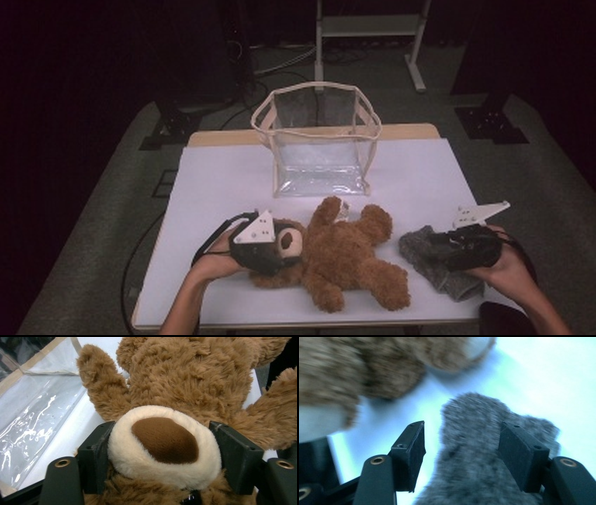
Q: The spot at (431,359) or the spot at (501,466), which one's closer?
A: the spot at (501,466)
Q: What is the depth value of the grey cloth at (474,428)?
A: roughly 6.0 in
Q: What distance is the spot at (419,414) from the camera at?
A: roughly 7.3 in
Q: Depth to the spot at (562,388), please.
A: roughly 6.6 in
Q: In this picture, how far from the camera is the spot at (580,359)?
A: roughly 7.1 in
